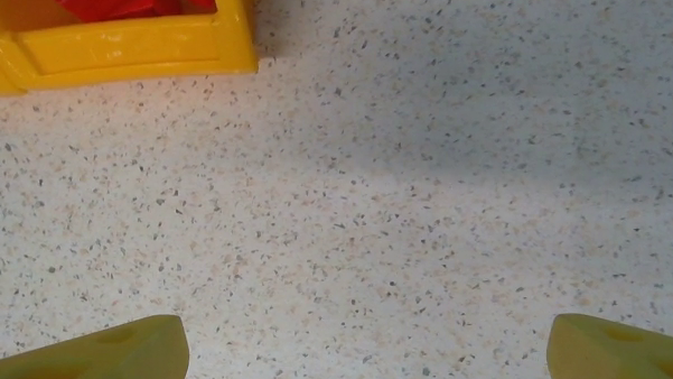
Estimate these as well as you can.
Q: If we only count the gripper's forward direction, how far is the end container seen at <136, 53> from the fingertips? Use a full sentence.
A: The end container seen at <136, 53> lies ahead of the gripper tips, along the gripper axis, by 131mm.
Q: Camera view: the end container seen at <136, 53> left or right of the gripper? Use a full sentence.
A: With the gripper as reference, the end container seen at <136, 53> sits to the left.
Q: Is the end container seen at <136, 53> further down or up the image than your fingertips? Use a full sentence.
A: In the image, the end container seen at <136, 53> appears further up.
